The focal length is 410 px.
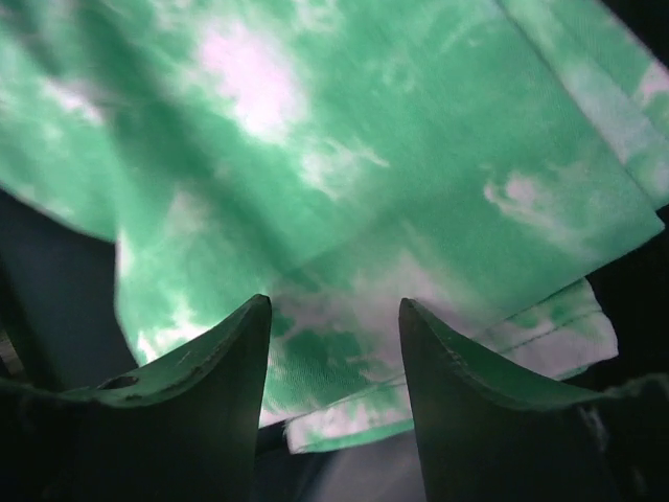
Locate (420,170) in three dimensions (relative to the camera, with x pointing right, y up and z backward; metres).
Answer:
(0.028, 0.029, -0.142)

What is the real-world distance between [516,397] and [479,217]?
0.273 ft

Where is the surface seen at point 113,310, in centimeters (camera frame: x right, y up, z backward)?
(-11.8, -2.9, -21.3)

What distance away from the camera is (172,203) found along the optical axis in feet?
0.561

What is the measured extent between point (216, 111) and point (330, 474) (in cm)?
17.4

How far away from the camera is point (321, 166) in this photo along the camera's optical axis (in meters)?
0.156

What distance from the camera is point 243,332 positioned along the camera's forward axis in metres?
0.109

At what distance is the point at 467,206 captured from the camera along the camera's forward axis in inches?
5.37

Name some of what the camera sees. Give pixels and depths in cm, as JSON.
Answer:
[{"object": "hem", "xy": [366, 412], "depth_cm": 16.5}]

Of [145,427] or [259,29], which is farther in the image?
[259,29]

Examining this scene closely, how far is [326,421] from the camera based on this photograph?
0.172 meters

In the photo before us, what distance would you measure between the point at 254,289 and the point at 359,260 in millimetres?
44

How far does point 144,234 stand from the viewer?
173 millimetres

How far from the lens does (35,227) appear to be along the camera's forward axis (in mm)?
205

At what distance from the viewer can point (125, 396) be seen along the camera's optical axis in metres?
0.063

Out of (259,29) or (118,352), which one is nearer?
(259,29)

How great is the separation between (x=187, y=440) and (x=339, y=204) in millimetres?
103

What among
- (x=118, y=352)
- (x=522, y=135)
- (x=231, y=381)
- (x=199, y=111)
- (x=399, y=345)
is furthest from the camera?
(x=118, y=352)
